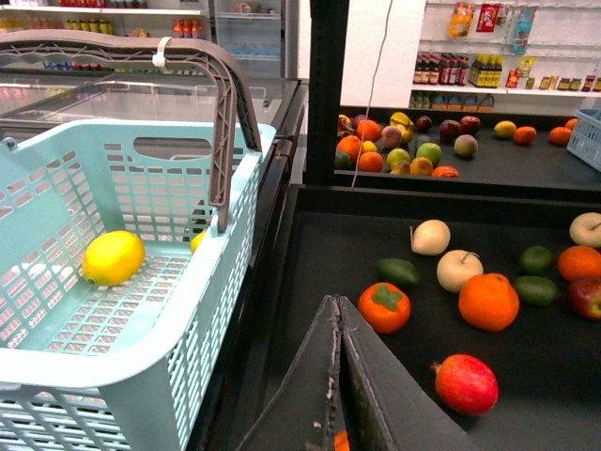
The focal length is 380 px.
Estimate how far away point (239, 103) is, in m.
0.314
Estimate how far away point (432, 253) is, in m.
0.818
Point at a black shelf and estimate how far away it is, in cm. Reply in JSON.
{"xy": [309, 254], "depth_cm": 82.8}
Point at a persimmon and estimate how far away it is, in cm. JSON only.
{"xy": [384, 307], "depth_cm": 61.9}
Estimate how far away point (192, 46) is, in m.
0.261
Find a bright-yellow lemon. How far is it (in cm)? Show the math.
Position in the image: (114, 257)
Opposite edges: (98, 236), (126, 280)
Apparent size = sqrt((126 - 98)**2 + (280 - 236)**2) = 52 px
True size ~ 6.6 cm
Distance from the camera = focal length * true size / apparent size = 380 * 6.6 / 52 = 48.2 cm
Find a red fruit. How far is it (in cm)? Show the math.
Position in the image: (467, 384)
Opposite edges: (440, 398), (492, 372)
Apparent size = sqrt((492 - 440)**2 + (398 - 372)**2) = 58 px
True size ~ 7.9 cm
Distance from the camera = focal length * true size / apparent size = 380 * 7.9 / 58 = 51.8 cm
